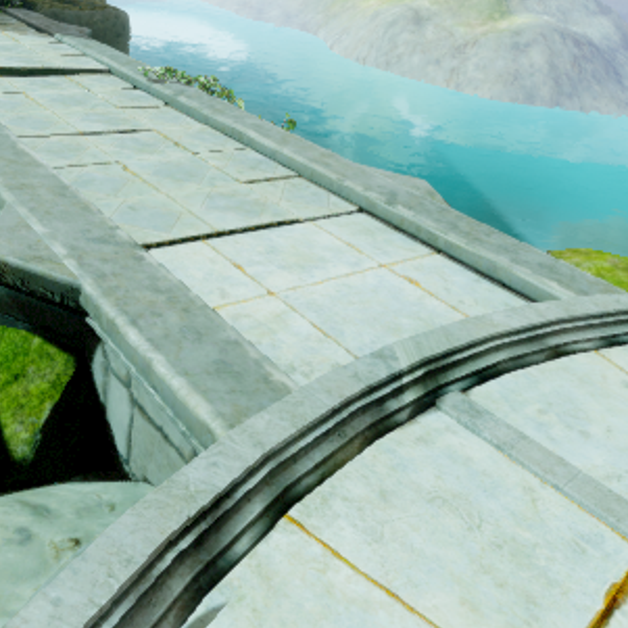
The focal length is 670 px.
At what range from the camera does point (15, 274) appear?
4591mm

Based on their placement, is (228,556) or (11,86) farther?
(11,86)

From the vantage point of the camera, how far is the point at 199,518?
9.75 feet

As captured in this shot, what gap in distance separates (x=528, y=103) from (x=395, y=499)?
4346cm

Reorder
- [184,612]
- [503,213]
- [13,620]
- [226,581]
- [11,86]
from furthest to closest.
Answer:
1. [503,213]
2. [11,86]
3. [226,581]
4. [184,612]
5. [13,620]

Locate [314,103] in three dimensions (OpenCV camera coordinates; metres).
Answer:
(-0.11, -15.24, 46.95)

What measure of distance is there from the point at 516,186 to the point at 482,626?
126ft

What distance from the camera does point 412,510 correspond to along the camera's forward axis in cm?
353

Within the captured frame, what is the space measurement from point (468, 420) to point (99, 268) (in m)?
2.66

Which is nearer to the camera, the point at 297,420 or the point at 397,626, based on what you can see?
the point at 397,626

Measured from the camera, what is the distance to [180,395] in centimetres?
371

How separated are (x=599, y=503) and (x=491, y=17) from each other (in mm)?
49331

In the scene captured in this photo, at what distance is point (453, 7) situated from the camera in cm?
4782

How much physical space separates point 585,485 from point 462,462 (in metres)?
0.64

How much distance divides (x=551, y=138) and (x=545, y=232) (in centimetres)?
727

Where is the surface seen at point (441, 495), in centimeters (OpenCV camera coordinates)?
(63, 91, 367)

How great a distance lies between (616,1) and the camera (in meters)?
71.1

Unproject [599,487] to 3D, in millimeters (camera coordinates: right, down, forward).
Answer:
(1506, 902, 3947)

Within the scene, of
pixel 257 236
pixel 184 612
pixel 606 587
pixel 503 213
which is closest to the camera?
pixel 184 612

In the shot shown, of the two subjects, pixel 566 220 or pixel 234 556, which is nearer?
pixel 234 556

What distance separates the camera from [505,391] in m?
4.64

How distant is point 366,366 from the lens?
4.20m

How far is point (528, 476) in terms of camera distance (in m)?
3.95
